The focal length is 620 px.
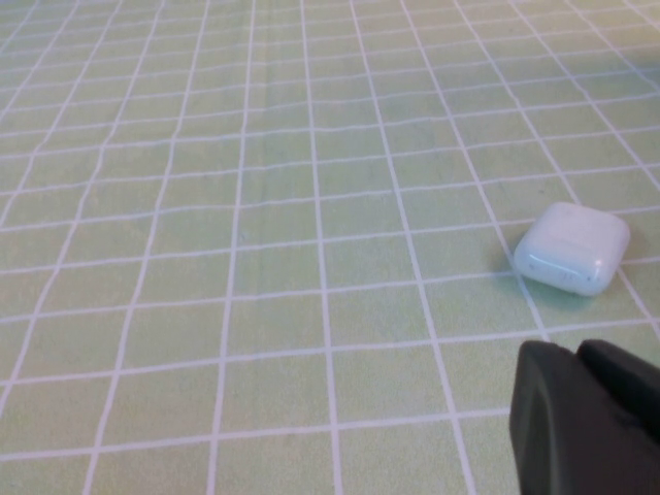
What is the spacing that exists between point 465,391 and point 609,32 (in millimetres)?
372

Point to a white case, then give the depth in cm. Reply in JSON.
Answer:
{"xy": [571, 248], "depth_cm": 29.0}

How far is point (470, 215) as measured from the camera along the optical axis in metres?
0.347

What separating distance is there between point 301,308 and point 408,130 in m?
0.172

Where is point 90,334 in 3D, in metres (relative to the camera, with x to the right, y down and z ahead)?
(-0.116, 0.039, 0.308)

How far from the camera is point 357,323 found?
0.969 feet

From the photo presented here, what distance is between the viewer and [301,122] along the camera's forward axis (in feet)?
1.451

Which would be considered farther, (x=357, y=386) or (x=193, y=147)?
(x=193, y=147)

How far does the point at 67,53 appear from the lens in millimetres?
578

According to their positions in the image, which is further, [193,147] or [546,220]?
[193,147]

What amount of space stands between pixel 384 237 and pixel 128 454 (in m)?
0.167

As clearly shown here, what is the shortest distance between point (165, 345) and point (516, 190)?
0.211 m

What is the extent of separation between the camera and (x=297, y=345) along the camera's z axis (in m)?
0.289

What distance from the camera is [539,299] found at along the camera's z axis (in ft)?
0.968

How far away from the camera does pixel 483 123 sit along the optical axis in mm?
416

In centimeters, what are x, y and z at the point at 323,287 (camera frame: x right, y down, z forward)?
(-0.1, 1.6, 31.6)

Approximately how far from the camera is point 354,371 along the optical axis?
0.275 metres

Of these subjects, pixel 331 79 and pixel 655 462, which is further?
pixel 331 79
